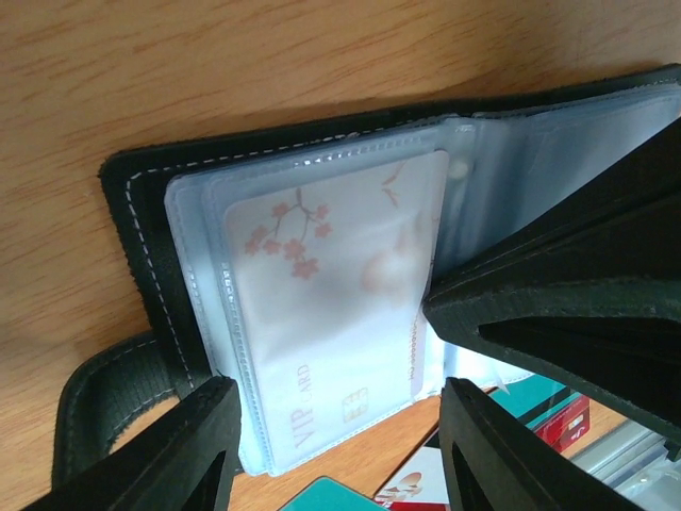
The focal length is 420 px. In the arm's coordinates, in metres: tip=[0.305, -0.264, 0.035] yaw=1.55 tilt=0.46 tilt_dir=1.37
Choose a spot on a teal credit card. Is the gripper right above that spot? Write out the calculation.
Teal credit card: at (325, 495)
Going straight down, the gripper lands at: (315, 359)
Gap right in the picture ≈ 0.007 m
Gap up in the picture ≈ -0.090 m
Picture right, in the arm's axes = (cos(yaw), sin(yaw)) = (cos(1.55), sin(1.55)) = (0.021, 1.000)
Picture up, in the arm's axes = (-sin(yaw), cos(yaw)) = (-1.000, 0.021)
Move = gap right · picture right + gap up · picture up = 0.007 · (0.021, 1.000) + (-0.090) · (-1.000, 0.021) = (0.090, 0.005) m
Goal = tip + move = (0.305, -0.264) + (0.090, 0.005) = (0.395, -0.259) m
Distance to move = √(0.090² + 0.005²) = 0.090 m
Lined up (within 0.02 m)? 0.090 ≥ 0.02, so no
